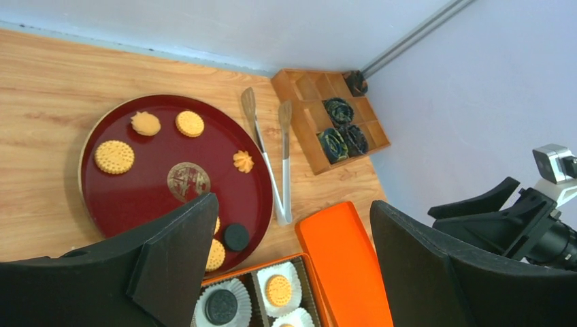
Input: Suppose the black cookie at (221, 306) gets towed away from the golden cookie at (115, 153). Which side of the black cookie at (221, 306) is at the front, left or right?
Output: right
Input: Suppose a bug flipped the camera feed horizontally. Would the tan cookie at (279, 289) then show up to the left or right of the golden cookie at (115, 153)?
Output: left
